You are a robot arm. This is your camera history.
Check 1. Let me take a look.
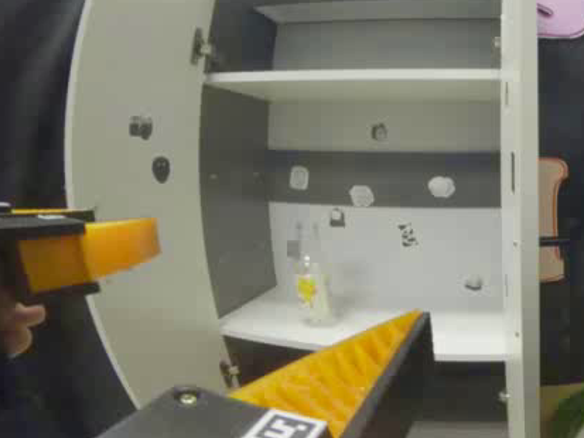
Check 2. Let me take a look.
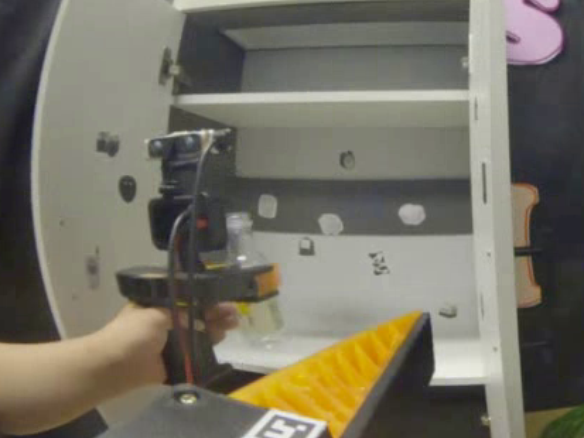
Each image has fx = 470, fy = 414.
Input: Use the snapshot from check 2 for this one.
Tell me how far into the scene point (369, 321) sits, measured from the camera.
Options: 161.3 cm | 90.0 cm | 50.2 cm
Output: 90.0 cm
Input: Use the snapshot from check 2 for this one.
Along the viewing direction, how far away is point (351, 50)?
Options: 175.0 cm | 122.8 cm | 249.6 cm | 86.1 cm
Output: 86.1 cm
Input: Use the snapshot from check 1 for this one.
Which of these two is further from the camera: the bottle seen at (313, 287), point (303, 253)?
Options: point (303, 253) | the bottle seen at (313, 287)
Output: point (303, 253)
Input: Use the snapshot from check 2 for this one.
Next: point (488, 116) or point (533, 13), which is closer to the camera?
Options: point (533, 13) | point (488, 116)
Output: point (488, 116)
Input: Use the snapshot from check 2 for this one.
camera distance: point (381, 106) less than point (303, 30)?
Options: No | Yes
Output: Yes
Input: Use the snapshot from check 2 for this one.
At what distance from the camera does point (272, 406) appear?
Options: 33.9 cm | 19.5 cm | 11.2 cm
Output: 11.2 cm
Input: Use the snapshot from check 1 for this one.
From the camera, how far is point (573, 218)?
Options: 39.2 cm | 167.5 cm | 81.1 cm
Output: 81.1 cm
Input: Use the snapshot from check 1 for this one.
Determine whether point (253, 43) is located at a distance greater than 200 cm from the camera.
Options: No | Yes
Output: No
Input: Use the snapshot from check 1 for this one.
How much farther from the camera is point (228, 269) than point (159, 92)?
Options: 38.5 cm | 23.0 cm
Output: 23.0 cm
